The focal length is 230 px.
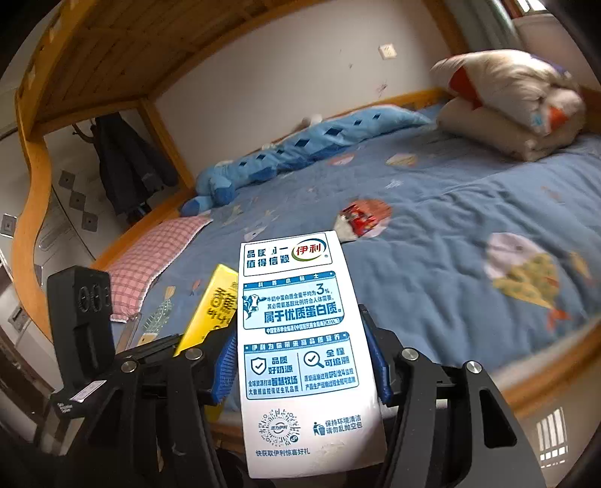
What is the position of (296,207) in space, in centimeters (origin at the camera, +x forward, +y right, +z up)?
(70.9, -0.9, 14.2)

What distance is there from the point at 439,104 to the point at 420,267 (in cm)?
129.7

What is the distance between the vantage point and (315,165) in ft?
3.51

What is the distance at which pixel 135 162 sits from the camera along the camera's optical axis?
40.46 inches

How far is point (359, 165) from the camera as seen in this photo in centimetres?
79.5

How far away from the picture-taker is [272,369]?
7.6 cm

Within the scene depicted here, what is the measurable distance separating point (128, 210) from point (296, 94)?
122.5cm

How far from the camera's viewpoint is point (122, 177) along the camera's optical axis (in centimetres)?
102.1

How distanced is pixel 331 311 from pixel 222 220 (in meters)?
0.99

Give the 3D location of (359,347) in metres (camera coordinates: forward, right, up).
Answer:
(0.080, 0.023, -0.036)

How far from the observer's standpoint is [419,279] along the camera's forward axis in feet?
0.90

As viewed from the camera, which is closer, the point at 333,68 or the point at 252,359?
the point at 252,359

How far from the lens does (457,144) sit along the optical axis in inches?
23.12

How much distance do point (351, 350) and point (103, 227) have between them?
198.4cm

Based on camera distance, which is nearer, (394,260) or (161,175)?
(394,260)

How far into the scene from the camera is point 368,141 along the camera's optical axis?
1023 millimetres

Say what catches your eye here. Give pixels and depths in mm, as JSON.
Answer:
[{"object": "crumpled red-and-white snack wrapper", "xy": [357, 222], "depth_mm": 425}, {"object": "white milk carton", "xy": [304, 349], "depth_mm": 80}, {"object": "blue bed", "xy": [451, 263], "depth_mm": 268}]

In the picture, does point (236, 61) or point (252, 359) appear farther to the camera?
point (236, 61)
